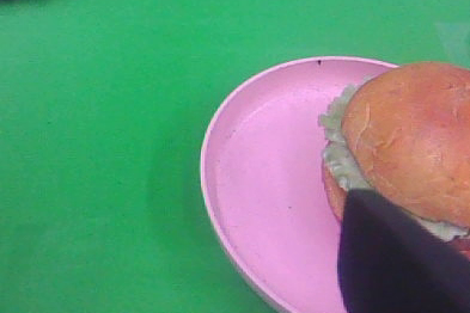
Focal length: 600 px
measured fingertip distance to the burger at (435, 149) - 242 millimeters
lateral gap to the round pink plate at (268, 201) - Right by 69 millimeters
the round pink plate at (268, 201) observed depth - 399 millimeters
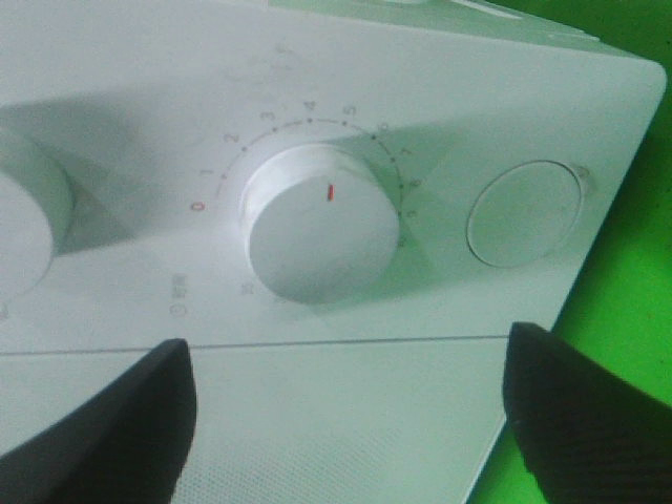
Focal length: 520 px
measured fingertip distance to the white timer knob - 34 millimeters
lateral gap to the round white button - Right by 54 millimeters
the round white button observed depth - 149 millimeters
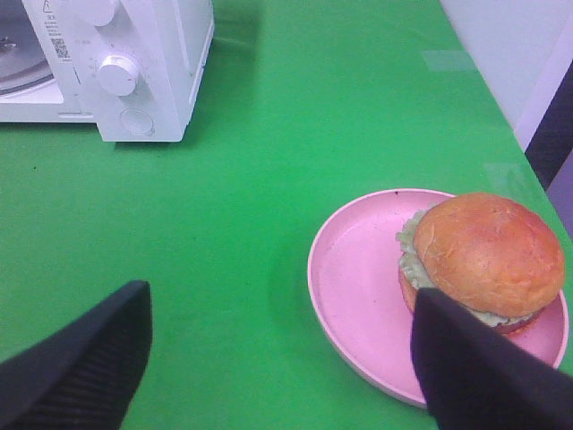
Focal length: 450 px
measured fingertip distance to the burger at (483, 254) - 243 millimeters
